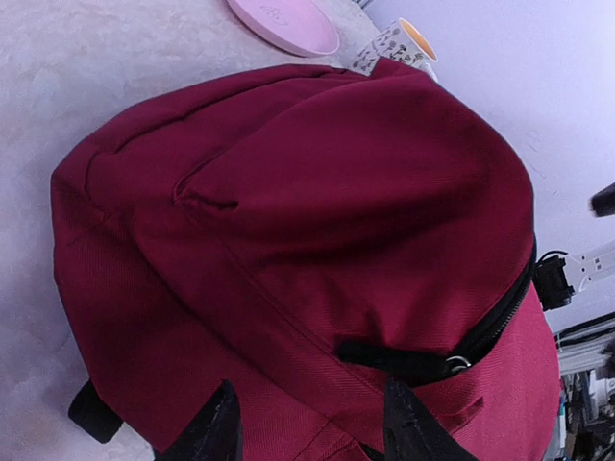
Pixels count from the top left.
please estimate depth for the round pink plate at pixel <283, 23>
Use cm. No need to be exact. That's 43cm.
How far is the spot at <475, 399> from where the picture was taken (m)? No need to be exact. Approximately 0.13m.
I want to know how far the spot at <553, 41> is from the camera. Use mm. Its depth is about 518mm.
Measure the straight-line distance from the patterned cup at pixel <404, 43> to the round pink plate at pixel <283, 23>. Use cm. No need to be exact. Best guess: 17cm.
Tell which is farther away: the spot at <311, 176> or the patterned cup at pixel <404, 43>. Farther: the patterned cup at pixel <404, 43>
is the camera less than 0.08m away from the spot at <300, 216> no
